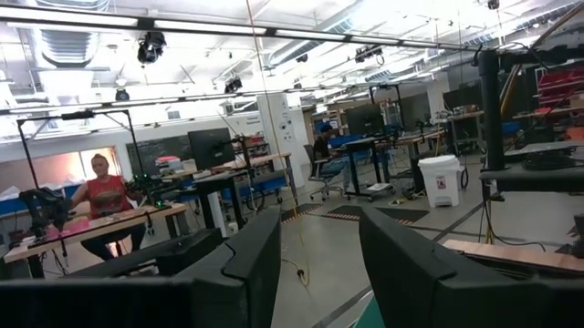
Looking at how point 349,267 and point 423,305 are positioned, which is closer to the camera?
point 423,305

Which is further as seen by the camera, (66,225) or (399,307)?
(66,225)

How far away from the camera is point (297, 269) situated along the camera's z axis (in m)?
2.877

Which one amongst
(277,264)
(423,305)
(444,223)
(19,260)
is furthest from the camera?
(444,223)

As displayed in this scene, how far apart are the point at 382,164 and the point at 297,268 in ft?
9.094

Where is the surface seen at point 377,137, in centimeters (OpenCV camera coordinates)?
(132.0, -47.1, 472.4)

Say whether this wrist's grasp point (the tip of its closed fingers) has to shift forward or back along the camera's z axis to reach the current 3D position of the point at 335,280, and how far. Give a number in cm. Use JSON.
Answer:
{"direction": "forward", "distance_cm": 243.4}

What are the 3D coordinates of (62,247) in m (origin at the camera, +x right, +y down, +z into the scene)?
(-1.780, 0.621, 2.242)

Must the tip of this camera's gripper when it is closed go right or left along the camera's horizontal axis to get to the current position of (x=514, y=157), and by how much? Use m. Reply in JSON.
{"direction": "right", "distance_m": 0.749}

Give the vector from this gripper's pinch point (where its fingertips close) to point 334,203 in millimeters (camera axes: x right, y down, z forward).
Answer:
(656, 602, 4849)

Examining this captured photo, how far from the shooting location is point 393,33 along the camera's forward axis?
188.15 inches

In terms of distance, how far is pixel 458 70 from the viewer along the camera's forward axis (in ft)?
17.071

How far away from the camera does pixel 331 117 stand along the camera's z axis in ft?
19.108

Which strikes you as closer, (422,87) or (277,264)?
(277,264)

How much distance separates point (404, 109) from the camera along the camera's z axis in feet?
17.249

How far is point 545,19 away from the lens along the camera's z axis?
15.415ft

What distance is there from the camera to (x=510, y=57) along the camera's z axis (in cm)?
93.2

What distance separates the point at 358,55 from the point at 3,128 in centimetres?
527.7

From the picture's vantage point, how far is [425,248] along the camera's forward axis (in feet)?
0.236

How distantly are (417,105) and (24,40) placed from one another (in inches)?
217.98

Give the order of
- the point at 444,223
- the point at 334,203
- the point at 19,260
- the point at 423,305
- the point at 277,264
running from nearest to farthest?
the point at 423,305, the point at 277,264, the point at 19,260, the point at 444,223, the point at 334,203

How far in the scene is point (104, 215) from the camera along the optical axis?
2.729m

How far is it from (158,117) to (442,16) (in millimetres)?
4923

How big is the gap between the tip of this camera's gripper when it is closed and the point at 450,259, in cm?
5.0

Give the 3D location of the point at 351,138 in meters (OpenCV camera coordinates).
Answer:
(0.948, -0.474, 4.916)

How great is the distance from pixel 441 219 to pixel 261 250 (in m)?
3.726

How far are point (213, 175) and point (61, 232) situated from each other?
158.4 centimetres
